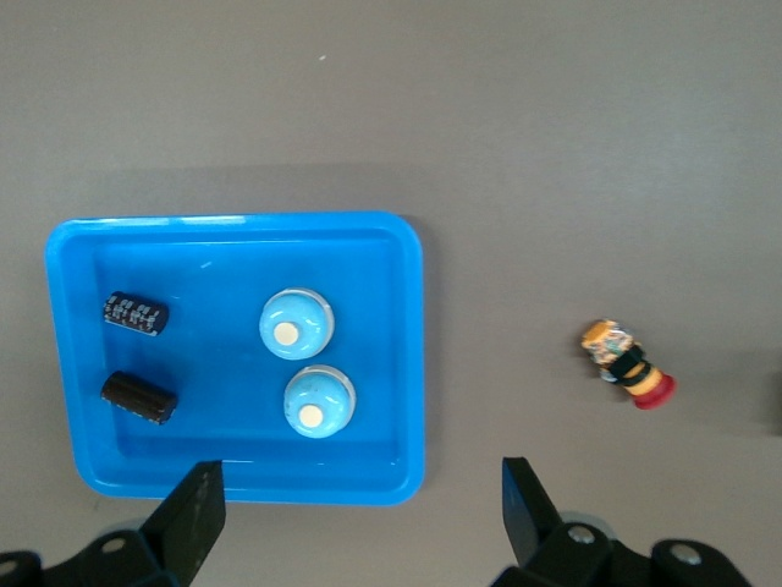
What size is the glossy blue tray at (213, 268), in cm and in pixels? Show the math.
Actual size ≈ 32.9 cm
Opposite edges: (60, 361), (421, 358)
Size in pixels = sqrt((421 - 60)^2 + (361 - 358)^2) = 361 px
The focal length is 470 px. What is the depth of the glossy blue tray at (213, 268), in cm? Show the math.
Distance from the camera = focal length * actual size / size in pixels = 470 * 32.9 / 361 = 42.8 cm
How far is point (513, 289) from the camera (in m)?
0.41
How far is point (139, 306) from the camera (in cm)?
41.4
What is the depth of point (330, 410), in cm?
40.8
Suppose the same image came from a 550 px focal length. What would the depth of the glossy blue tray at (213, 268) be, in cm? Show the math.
Distance from the camera = focal length * actual size / size in pixels = 550 * 32.9 / 361 = 50.1 cm
